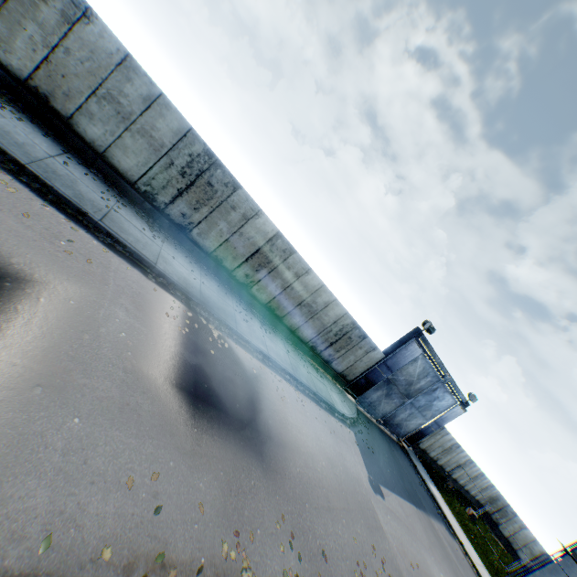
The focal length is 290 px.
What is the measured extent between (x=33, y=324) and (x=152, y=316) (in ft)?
9.32

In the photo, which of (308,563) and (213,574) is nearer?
(213,574)

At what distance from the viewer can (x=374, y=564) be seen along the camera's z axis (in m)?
8.54

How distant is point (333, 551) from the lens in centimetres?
735

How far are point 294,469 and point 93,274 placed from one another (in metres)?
7.38

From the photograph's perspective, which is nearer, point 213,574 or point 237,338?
point 213,574

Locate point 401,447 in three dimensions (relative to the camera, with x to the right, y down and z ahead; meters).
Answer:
(8.98, 12.60, 23.25)

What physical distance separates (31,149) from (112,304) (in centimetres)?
492

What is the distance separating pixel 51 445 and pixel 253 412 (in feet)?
17.5

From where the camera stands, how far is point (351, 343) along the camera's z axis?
17.0 m

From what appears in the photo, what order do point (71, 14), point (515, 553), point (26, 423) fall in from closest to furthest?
1. point (26, 423)
2. point (71, 14)
3. point (515, 553)

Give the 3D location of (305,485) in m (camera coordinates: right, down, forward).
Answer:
(0.49, 5.56, 8.30)

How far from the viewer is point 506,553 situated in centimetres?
3033

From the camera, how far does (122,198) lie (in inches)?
402

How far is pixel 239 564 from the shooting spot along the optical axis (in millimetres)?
4989

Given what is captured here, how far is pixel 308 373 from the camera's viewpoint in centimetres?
1474

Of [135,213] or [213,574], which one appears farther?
[135,213]

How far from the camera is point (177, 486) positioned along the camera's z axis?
4988 mm

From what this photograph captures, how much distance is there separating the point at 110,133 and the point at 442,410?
27029 mm

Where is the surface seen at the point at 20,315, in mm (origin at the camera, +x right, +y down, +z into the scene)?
(-4283, 436, 4669)

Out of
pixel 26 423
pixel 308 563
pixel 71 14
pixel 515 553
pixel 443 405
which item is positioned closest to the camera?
pixel 26 423

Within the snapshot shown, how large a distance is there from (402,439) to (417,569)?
15206 millimetres

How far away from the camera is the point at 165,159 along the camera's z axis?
10186 mm
